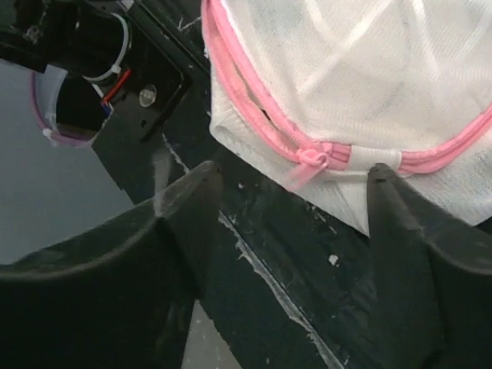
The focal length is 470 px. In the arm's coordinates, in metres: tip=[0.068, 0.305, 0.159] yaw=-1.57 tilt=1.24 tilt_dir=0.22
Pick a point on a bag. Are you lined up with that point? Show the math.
Bag: at (397, 16)
Going straight down, the gripper lands at: (430, 212)
Gap right in the image: about 0.023 m, ignoring height (the point only appears left of the landing spot because of the viewpoint)
Gap up in the image: about 0.070 m
Image right, in the arm's axes = (cos(yaw), sin(yaw)) = (cos(-1.57), sin(-1.57)) = (0.001, -1.000)
Image up, in the arm's axes = (-sin(yaw), cos(yaw)) = (1.000, 0.001)
Move = gap right * image right + gap up * image up = 0.023 * (0.001, -1.000) + 0.070 * (1.000, 0.001) = (0.070, -0.023) m
Goal = tip + move = (0.068, 0.305) + (0.070, -0.023) = (0.138, 0.282) m
Distance to move = sqrt(0.070^2 + (-0.023)^2) = 0.074 m
Lined up (within 0.02 m)? 0.074 >= 0.02, so no
